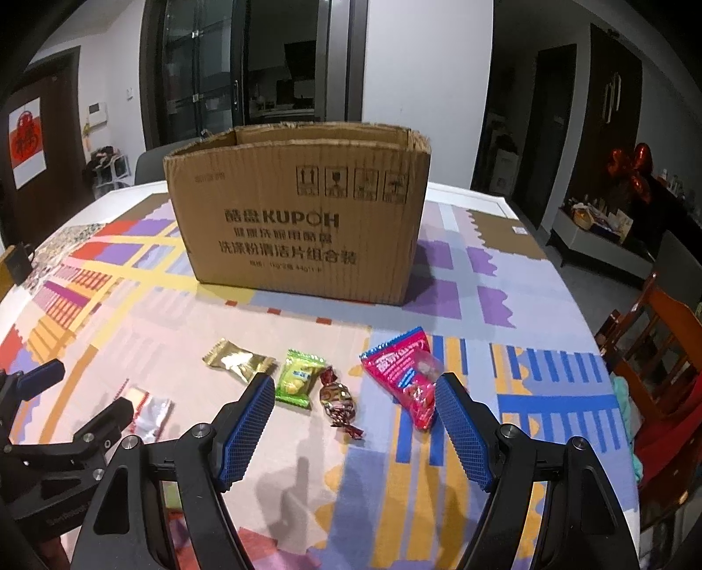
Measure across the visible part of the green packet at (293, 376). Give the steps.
Real size ≈ 2.7 cm
Edge pixels: (279, 372), (314, 384)
Size in the image = √((314 - 279)² + (384 - 372)²) = 37 px
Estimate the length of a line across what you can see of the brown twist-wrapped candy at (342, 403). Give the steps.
Real size ≈ 2.1 cm
Edge pixels: (324, 412), (353, 398)
Size in the image = √((353 - 324)² + (412 - 398)²) = 32 px
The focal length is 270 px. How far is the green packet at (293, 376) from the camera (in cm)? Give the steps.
Distance = focal length · real size / size in the image = 270 · 2.7 / 37 = 19.7 cm
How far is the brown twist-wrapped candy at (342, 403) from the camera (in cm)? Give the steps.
Distance = focal length · real size / size in the image = 270 · 2.1 / 32 = 17.7 cm
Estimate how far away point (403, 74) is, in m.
0.912
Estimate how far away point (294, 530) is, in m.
0.116
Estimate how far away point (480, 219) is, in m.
0.448
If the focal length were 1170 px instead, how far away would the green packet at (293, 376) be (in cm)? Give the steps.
Distance = focal length · real size / size in the image = 1170 · 2.7 / 37 = 85.4 cm
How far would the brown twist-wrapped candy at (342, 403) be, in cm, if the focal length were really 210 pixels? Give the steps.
Distance = focal length · real size / size in the image = 210 · 2.1 / 32 = 13.8 cm
